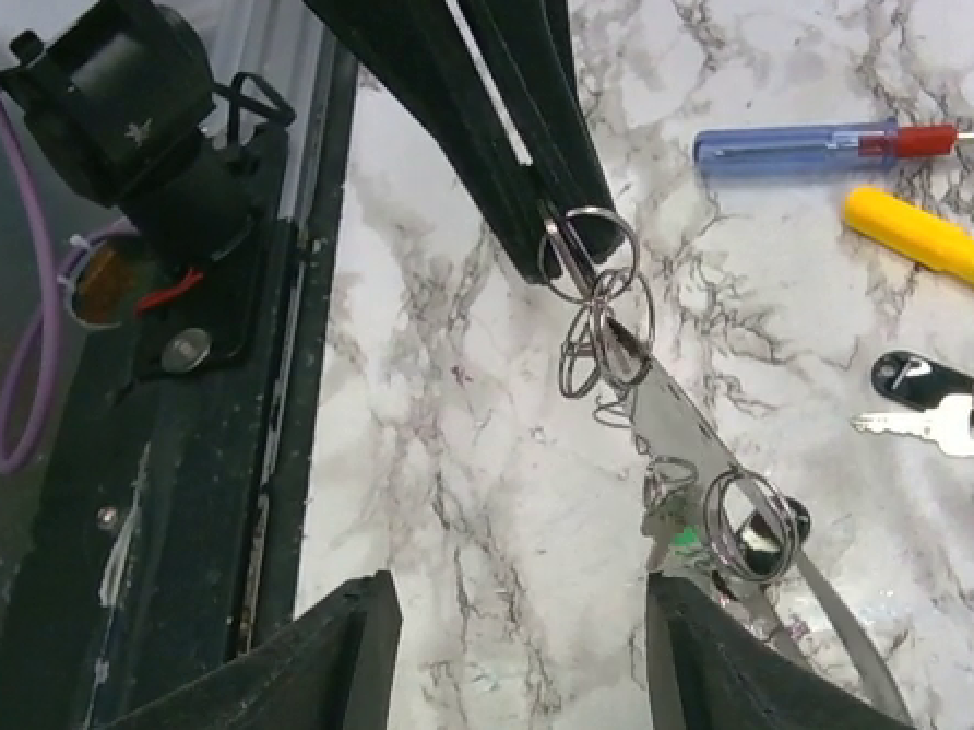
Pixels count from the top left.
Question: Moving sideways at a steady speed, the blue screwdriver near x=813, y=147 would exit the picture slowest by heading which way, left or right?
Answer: Left.

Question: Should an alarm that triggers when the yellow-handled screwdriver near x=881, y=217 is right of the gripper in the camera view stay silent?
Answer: No.

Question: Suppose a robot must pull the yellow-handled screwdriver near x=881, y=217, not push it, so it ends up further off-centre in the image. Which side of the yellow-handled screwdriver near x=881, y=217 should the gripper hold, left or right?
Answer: Right.

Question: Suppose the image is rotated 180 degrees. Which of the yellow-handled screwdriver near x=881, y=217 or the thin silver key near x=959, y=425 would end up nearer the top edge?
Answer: The thin silver key.

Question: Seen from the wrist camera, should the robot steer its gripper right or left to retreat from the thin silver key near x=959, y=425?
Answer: Left.

